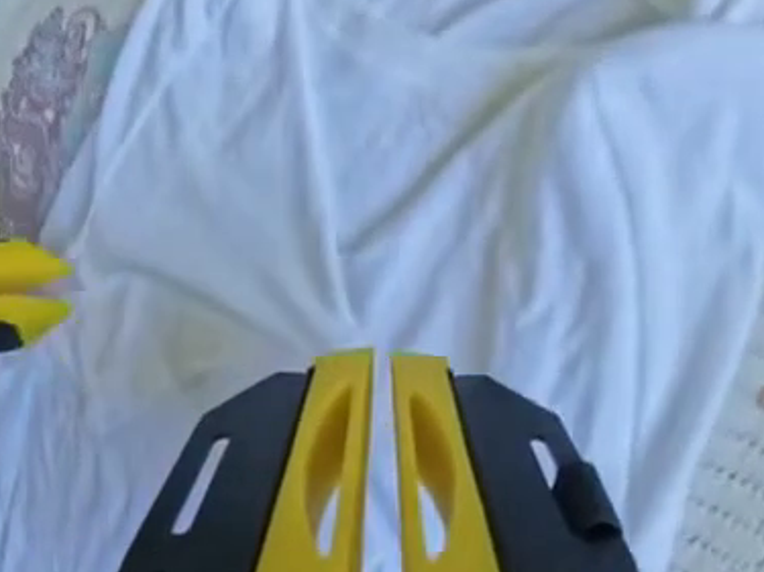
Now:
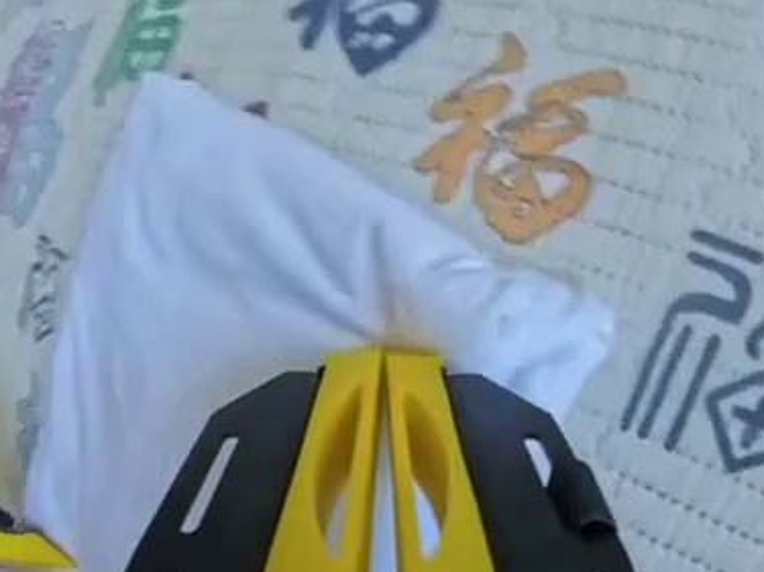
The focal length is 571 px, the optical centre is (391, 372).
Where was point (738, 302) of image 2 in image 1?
out of view
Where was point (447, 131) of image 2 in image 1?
out of view
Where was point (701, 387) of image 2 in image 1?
out of view
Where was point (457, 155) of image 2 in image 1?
out of view
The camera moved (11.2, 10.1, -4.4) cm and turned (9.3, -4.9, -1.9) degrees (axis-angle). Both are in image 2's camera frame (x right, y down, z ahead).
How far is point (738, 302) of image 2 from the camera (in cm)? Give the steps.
Match in image 1: out of view, so can't triangulate
Estimated depth ≈ 13.2 cm
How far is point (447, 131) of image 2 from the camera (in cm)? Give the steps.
Match in image 1: out of view, so can't triangulate
Estimated depth ≈ 17.4 cm
